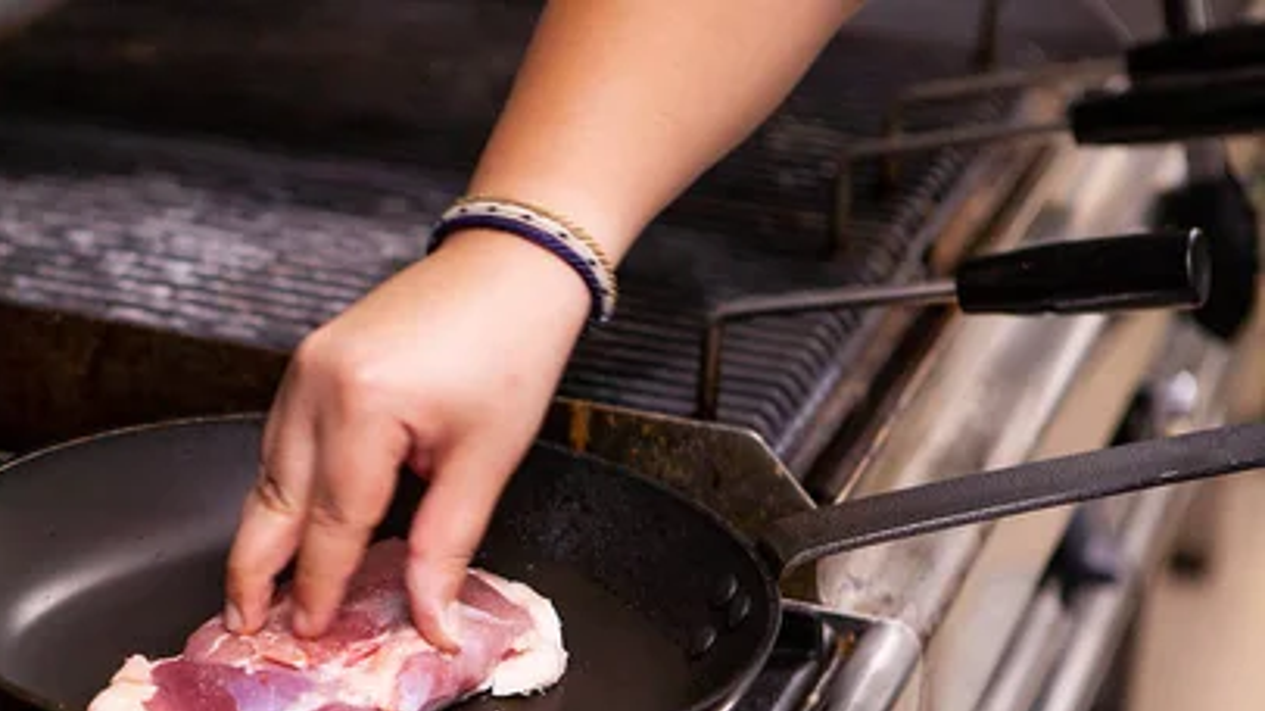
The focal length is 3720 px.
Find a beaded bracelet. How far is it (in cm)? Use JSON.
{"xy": [543, 238], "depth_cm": 123.0}
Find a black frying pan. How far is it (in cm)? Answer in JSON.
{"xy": [553, 528], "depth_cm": 130.9}
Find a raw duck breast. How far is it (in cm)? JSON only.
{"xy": [334, 672], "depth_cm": 119.9}
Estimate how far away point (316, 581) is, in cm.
120.4
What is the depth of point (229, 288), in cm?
148.7
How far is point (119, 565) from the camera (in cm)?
130.4
